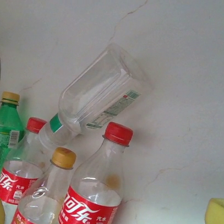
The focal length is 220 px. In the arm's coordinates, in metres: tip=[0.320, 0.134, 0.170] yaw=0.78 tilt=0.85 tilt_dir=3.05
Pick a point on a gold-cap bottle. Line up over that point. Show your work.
Gold-cap bottle: pixel (39, 214)
Spot straight below the gripper: (194, 184)
Offset right in the picture ≈ -0.171 m
Offset up in the picture ≈ -0.043 m
Picture right, in the arm's axes = (cos(yaw), sin(yaw)) = (cos(0.78), sin(0.78)) = (0.711, 0.703)
Picture up, in the arm's axes = (-sin(yaw), cos(yaw)) = (-0.703, 0.711)
Move = offset right · picture right + offset up · picture up = -0.171 · (0.711, 0.703) + (-0.043) · (-0.703, 0.711) = (-0.091, -0.151) m
New position = tip + move = (0.320, 0.134) + (-0.091, -0.151) = (0.229, -0.017) m
Length of the move = √((-0.091)² + (-0.151)²) = 0.176 m
Already lined up (within 0.02 m)? 0.176 ≥ 0.02, so no
